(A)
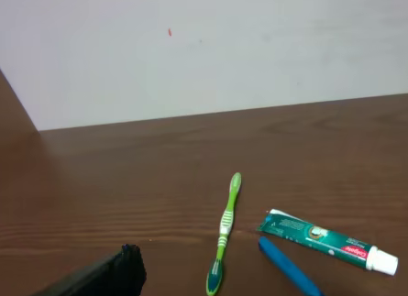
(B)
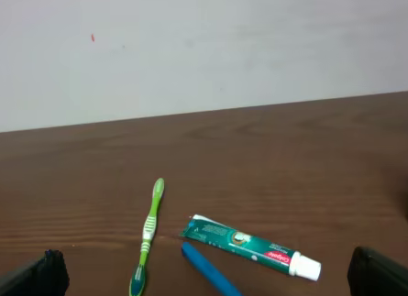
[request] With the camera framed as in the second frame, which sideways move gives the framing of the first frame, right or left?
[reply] left
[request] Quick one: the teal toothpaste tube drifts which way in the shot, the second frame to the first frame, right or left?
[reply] right
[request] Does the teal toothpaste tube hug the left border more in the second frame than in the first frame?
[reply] yes
